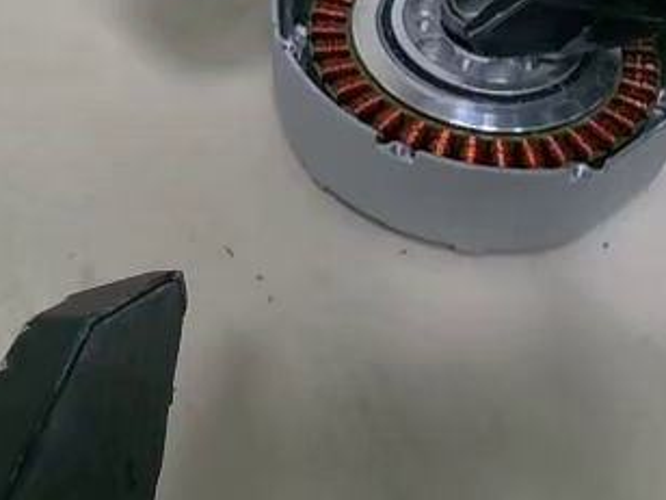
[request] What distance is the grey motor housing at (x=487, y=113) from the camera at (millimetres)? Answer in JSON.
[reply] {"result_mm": 159}
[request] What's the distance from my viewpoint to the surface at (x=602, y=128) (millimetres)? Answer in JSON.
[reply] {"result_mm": 159}
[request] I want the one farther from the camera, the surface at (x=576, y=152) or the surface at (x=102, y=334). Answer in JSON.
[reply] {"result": "surface at (x=576, y=152)"}
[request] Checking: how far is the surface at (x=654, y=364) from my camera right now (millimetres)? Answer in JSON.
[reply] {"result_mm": 158}
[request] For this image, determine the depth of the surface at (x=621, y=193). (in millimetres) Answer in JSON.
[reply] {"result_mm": 167}
